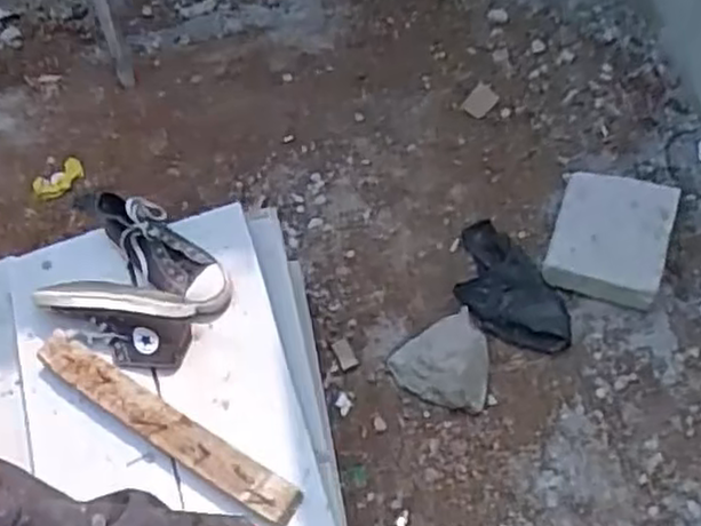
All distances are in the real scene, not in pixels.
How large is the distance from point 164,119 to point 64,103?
24.2 centimetres

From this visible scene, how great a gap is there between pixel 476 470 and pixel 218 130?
0.919 metres

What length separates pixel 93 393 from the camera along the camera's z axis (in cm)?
117.7

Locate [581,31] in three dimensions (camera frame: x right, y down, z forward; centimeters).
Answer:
(53.9, -54.0, 191.9)

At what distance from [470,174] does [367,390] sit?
0.515 metres

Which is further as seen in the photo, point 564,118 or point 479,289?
point 564,118

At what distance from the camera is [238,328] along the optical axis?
3.996ft

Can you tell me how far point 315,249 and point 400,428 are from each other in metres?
0.399

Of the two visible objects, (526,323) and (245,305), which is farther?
(526,323)

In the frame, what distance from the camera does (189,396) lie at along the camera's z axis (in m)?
1.204

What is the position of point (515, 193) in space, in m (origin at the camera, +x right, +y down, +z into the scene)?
(0.336, -0.141, 1.676)

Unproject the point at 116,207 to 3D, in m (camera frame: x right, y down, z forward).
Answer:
(-0.366, -0.087, 1.261)

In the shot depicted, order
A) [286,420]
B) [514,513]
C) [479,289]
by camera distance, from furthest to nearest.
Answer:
[479,289], [514,513], [286,420]

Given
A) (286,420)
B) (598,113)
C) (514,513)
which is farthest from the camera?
(598,113)

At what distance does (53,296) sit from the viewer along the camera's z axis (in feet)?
3.980

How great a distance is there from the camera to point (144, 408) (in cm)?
115.2

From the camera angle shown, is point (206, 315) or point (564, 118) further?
point (564, 118)

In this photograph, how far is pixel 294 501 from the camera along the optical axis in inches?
42.41

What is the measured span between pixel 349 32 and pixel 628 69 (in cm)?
64.0

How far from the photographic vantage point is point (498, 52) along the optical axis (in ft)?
6.124

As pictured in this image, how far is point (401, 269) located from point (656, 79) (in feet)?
2.506

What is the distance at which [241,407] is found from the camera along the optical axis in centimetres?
119.1

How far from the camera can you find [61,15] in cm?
209.6
